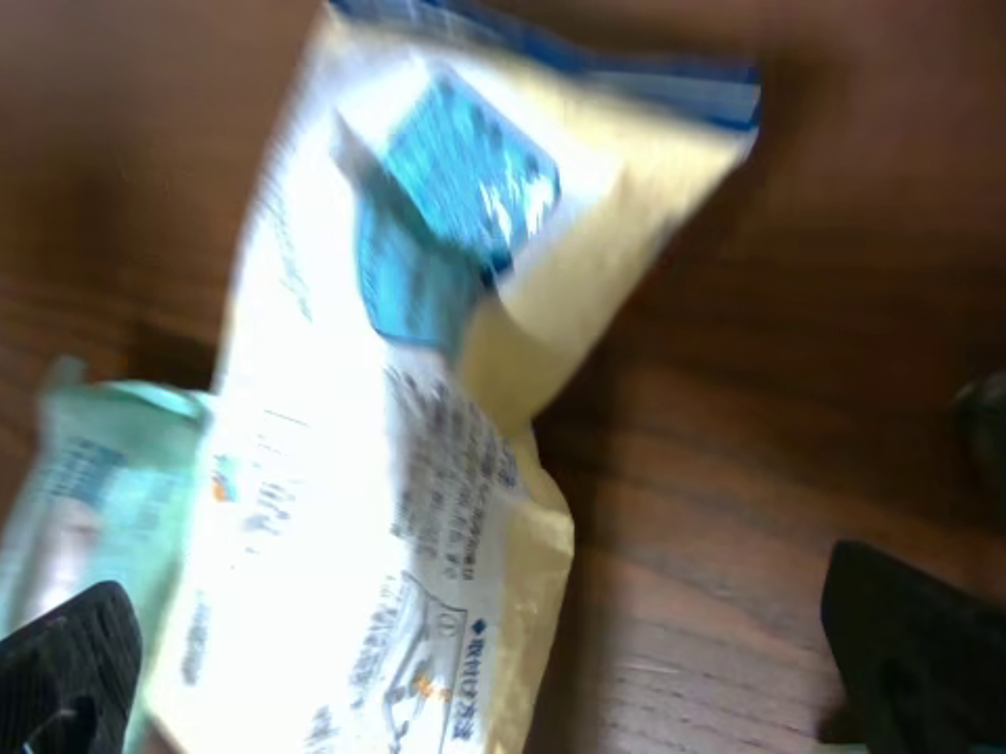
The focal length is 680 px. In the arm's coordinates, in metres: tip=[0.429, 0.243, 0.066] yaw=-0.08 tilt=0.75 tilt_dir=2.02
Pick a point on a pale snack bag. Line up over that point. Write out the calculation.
Pale snack bag: pixel (485, 181)
Going straight down, the gripper lands at: (507, 607)
Gap right in the image: about 0.005 m, after correcting for the viewing angle (in raw pixels, the point is left of the landing spot)
Gap up in the image: about 0.068 m
Image right, in the arm's axes = (cos(yaw), sin(yaw)) = (cos(-0.08), sin(-0.08)) = (0.997, -0.080)
Image up, in the arm's axes = (-sin(yaw), cos(yaw)) = (0.080, 0.997)
Move = gap right * image right + gap up * image up = 0.005 * (0.997, -0.080) + 0.068 * (0.080, 0.997) = (0.010, 0.067) m
New position = tip + move = (0.429, 0.243) + (0.010, 0.067) = (0.439, 0.310) m
Length of the move = sqrt(0.010^2 + 0.067^2) = 0.068 m
Lined up to begin with (within 0.02 m)? 0.068 >= 0.02, so no
